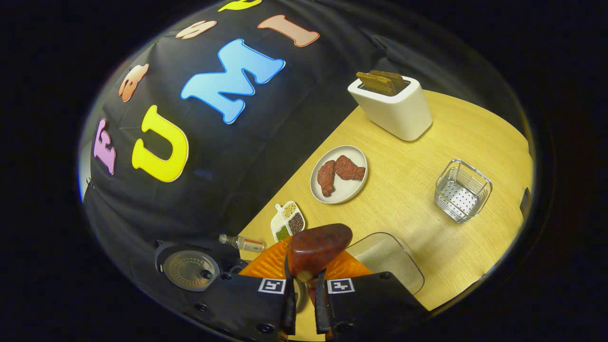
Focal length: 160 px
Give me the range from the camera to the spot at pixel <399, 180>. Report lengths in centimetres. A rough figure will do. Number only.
32
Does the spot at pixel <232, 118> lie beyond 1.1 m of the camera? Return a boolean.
False
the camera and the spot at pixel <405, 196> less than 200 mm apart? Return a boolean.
False
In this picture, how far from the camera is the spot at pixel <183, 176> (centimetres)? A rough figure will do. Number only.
51
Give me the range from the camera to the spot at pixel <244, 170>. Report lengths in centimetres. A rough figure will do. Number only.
63
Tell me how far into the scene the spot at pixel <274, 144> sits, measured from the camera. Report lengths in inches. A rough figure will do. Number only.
24
